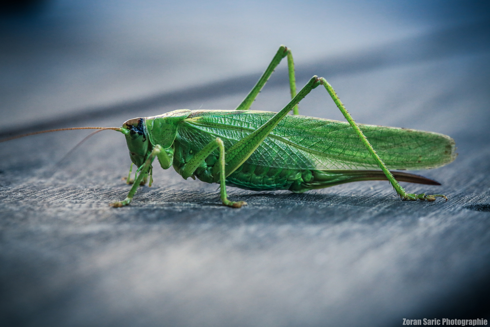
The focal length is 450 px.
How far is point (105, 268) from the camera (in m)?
0.039
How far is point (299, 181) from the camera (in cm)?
7.0
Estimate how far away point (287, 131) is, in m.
0.071
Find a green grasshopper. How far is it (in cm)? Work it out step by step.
Location: (278, 145)
Edge pixels: (79, 128), (453, 152)
Size in the image = sqrt((453 - 79)^2 + (152 - 128)^2) = 375 px
Actual size: about 5.8 cm
Distance from the camera = focal length * actual size / size in the image = 450 * 5.8 / 375 = 7.0 cm
